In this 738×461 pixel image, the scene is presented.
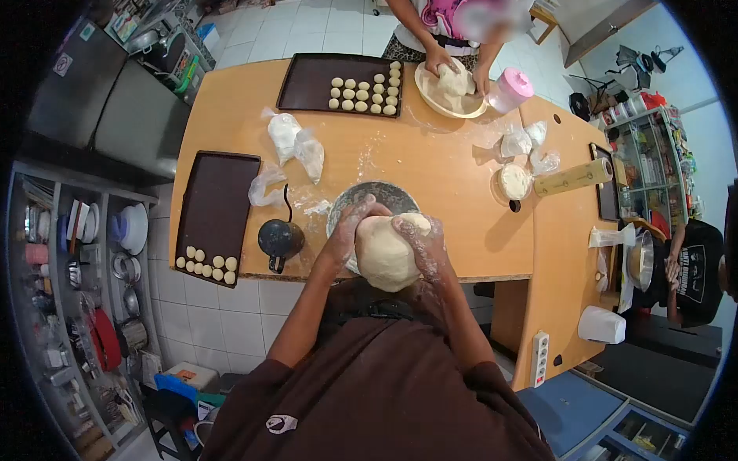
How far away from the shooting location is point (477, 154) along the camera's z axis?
2.213 ft

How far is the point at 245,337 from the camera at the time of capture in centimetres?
126.2

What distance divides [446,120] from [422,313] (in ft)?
1.91

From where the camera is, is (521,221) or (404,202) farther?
(521,221)

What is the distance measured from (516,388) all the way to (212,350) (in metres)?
1.76

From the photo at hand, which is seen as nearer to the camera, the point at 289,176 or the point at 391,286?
the point at 391,286

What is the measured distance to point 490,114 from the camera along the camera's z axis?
0.68m

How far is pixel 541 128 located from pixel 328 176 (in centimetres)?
76.8

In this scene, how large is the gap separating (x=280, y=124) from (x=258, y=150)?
0.320ft

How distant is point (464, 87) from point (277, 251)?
2.107 feet

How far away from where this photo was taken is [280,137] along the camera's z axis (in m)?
0.59

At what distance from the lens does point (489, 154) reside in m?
0.67

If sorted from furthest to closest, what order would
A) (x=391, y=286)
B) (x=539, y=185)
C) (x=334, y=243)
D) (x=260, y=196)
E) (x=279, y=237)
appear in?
(x=539, y=185), (x=260, y=196), (x=279, y=237), (x=391, y=286), (x=334, y=243)

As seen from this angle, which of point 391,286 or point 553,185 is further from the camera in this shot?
point 553,185

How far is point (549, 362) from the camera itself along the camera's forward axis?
656 mm

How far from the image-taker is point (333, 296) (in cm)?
46.2

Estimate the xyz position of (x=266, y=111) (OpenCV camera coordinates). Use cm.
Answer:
(-29.8, -34.6, 59.1)

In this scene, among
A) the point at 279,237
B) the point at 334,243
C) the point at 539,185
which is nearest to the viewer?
the point at 334,243

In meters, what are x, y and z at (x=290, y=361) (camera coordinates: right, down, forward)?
(-0.120, 0.195, 0.310)

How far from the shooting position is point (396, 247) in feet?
1.20

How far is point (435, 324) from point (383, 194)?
13.54 inches

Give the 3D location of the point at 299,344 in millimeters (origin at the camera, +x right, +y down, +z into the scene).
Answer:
(-105, 169, 322)

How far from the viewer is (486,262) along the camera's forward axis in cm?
64.3
